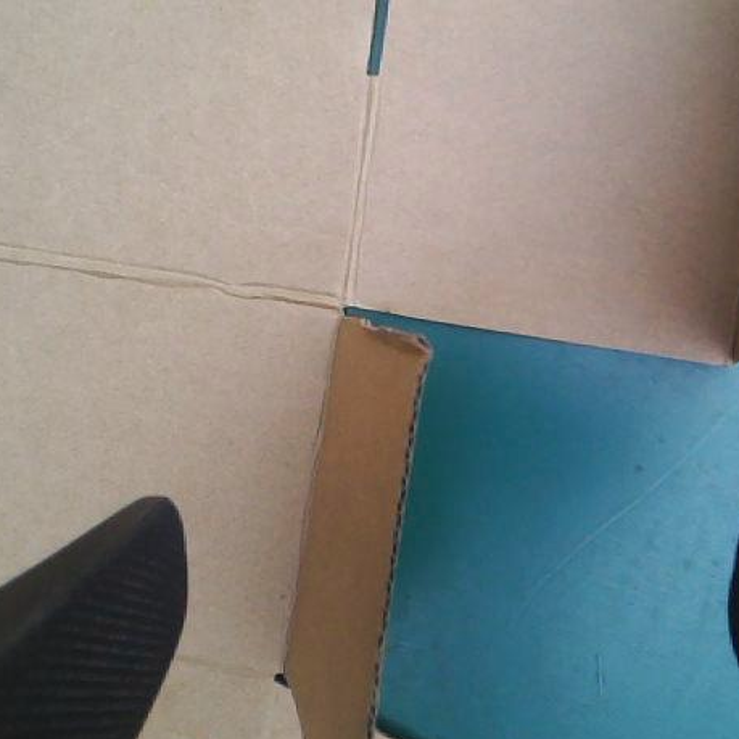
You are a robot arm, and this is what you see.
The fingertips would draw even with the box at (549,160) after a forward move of 0.113 meters.
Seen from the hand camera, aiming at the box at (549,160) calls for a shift up.
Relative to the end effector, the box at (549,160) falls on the right.
